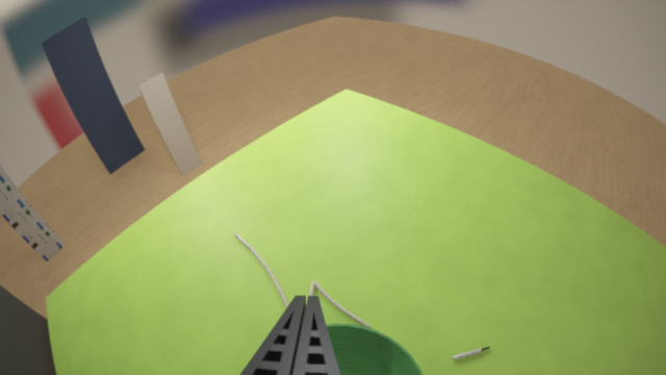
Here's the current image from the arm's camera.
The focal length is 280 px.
**Question:** Along the approach vector, what's the offset from the TCP to point x=535, y=373?
**Answer:** Still 116 millimetres.

**Question:** Find the gripper-frame vertical offset from the pointing axis to the plug.
**Answer:** 201 millimetres down relative to the gripper axis.

**Question:** In this wrist-cam shot, is point x=522, y=254 on the left or the right side of the fingers?
**Answer:** Right, no doubt.

**Question:** Gripper-to-point x=535, y=373 alignment offset, please.
**Answer:** Correction is 284 millimetres right and 230 millimetres down.

**Question:** How far does the TCP still need to travel forward to reach the level of the plug?
**Answer:** 162 millimetres along the approach axis.

**Question:** left or right of the gripper, the plug?
**Answer:** I'd say right.

